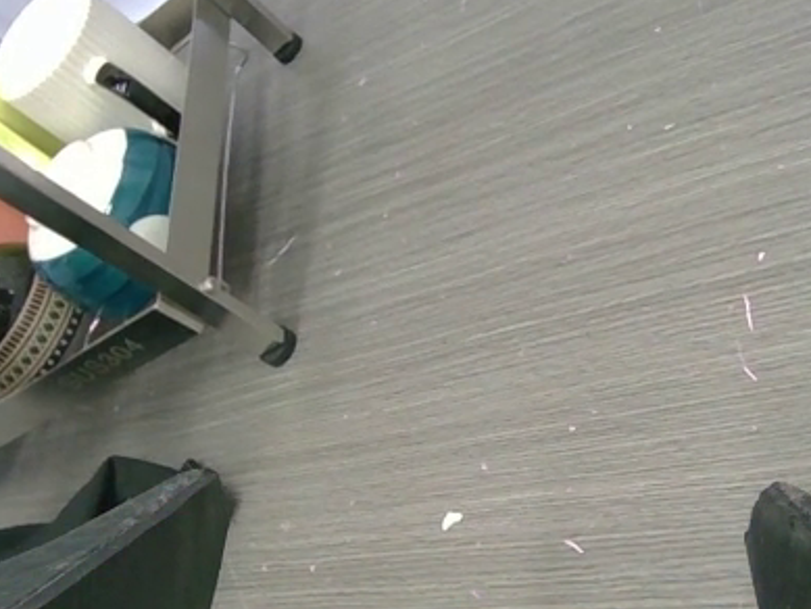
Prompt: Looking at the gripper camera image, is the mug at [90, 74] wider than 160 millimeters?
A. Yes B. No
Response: B. No

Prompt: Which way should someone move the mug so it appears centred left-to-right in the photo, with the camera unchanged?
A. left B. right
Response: B. right

